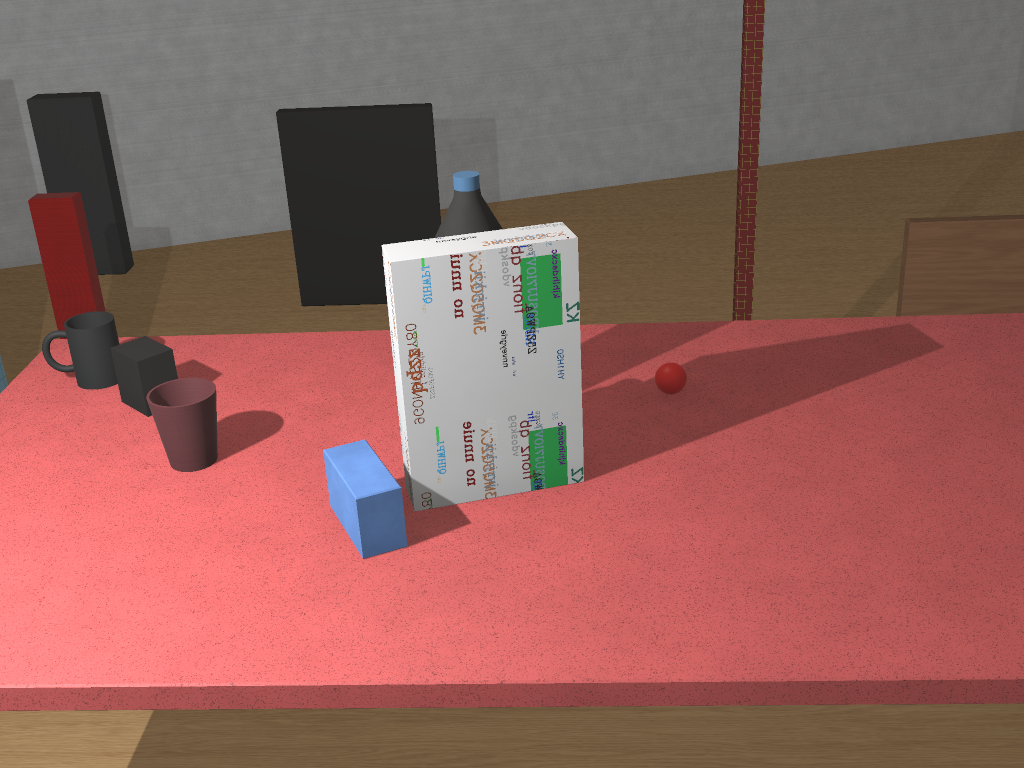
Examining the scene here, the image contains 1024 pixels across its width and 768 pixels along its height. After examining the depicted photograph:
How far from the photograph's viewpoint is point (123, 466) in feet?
4.689

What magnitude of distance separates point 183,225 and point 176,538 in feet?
11.790

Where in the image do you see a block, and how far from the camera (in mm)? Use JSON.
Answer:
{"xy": [142, 370], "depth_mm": 1521}

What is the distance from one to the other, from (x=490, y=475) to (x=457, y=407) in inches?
3.70

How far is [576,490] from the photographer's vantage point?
1.328 m

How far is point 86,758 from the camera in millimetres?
2110

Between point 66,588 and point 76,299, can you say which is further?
point 76,299

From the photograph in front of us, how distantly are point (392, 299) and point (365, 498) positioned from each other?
202mm

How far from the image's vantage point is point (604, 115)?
4.984 metres

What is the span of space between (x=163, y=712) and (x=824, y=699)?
152.6 centimetres

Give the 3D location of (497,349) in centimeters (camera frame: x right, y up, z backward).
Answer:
(-1.5, 3.6, -124.8)

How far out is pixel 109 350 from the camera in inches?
63.80

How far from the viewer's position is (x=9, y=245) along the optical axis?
14.776ft

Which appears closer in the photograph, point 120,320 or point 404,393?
point 404,393

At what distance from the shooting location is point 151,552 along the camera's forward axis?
1.256 meters

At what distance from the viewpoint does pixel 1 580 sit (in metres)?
1.222

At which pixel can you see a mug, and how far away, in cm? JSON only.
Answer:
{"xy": [87, 349], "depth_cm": 160.5}

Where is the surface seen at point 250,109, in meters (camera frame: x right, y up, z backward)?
(-0.997, 1.047, -4.559)
